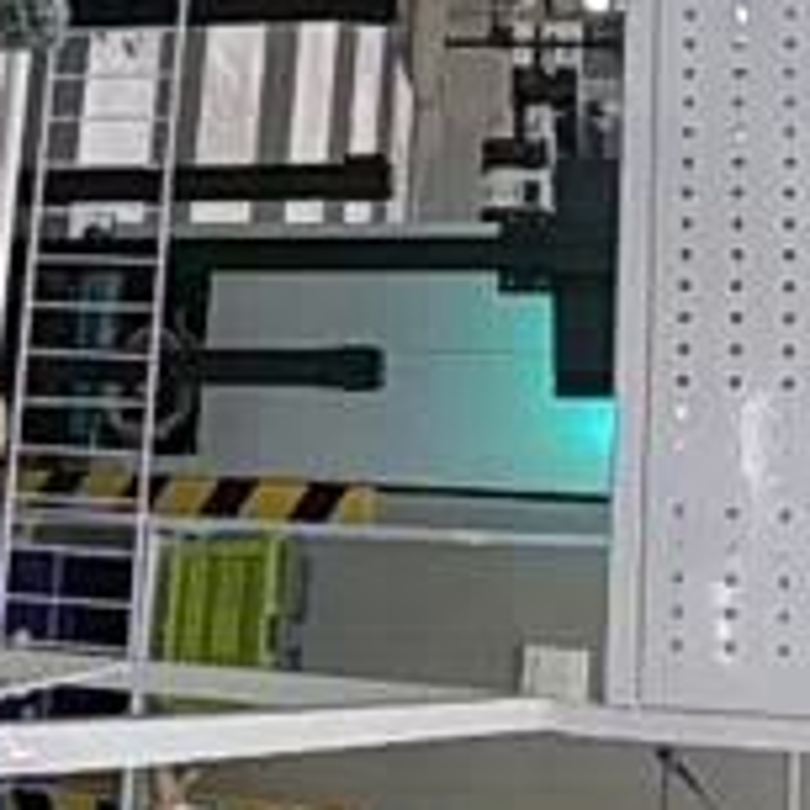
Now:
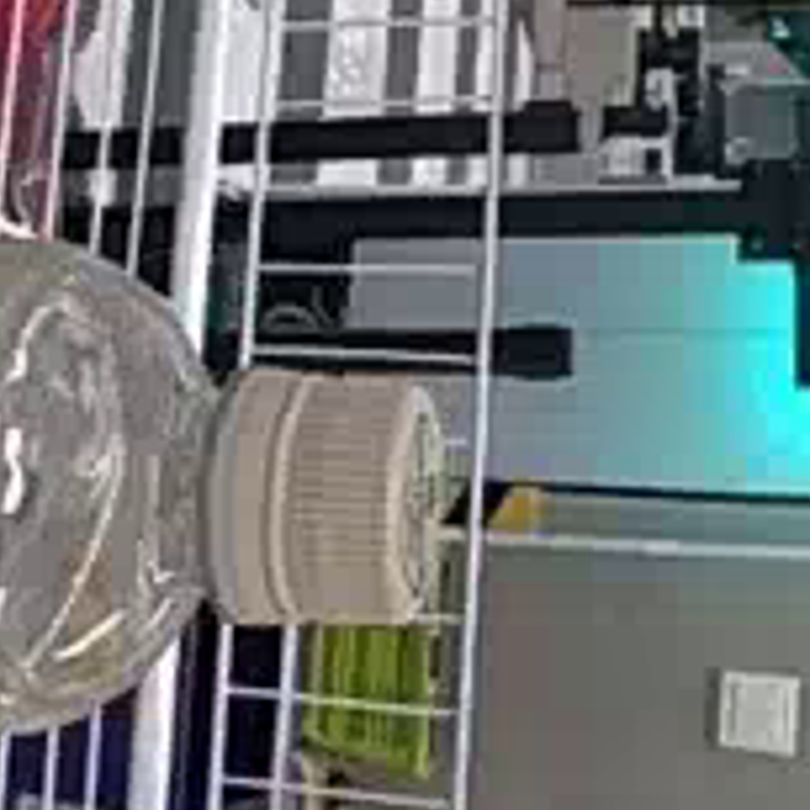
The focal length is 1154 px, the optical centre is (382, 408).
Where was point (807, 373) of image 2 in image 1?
[560, 387]
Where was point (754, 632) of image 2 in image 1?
[553, 611]
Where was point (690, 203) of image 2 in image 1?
[464, 246]
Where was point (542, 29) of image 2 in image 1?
[421, 68]
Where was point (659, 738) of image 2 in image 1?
hidden
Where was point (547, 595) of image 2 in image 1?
[380, 583]
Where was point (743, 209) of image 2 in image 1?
[504, 251]
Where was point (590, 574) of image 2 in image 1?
[416, 564]
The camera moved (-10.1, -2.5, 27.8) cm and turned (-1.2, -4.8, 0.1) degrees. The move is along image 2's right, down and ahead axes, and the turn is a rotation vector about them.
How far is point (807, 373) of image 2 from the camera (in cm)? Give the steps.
Same point in image 1: (560, 387)
Lens distortion: small
Without the rotation = (560, 387) rotated by (1.2, 4.8, -0.1) degrees = (661, 362)
Shift in x = 661 - 807 = -146 px
Pixels from centre = 661 - 382 = 279 px
Depth = (focal length * move right - pixels from centre * move ahead) / shift = (1154 * (-10.1) - 279 * 27.8) / (-146) = (-11655.4 - 7756.2) / (-146) = -19411.6 / (-146) = 133.0 cm
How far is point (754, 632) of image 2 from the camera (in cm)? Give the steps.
Same point in image 1: (553, 611)
Lens distortion: small
Without the rotation = (553, 611) rotated by (1.2, 4.8, -0.1) degrees = (653, 589)
Shift in x = 653 - 754 = -101 px
Pixels from centre = 653 - 382 = 271 px
Depth = (focal length * move right - pixels from centre * move ahead) / shift = (1154 * (-10.1) - 271 * 27.8) / (-101) = (-11655.4 - 7533.8) / (-101) = -19189.2 / (-101) = 190.0 cm
